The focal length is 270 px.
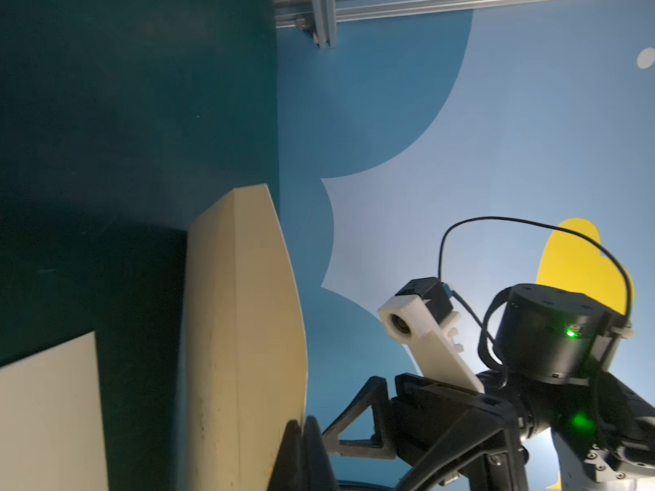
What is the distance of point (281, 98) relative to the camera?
501 mm

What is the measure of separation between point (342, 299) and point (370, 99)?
355 mm

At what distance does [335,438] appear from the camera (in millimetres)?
226

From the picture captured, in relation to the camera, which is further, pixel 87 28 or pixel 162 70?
pixel 162 70

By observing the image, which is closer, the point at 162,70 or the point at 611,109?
the point at 162,70

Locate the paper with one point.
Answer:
(245, 340)

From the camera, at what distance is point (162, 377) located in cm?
17.0

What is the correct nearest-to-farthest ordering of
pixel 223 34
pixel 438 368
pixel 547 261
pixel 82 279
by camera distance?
pixel 82 279 < pixel 438 368 < pixel 223 34 < pixel 547 261

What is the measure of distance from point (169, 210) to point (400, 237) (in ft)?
1.461

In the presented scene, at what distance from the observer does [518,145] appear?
52.3cm

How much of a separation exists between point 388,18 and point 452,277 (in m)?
0.440

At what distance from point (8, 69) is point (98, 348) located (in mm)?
110

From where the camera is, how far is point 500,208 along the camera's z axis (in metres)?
0.540

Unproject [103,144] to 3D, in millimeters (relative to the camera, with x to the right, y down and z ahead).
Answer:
(-111, -46, 128)

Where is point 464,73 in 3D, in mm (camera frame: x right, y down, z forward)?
(225, -266, 503)

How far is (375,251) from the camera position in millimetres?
556

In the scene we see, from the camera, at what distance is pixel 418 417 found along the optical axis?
0.230 m

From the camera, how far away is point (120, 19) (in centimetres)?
14.0
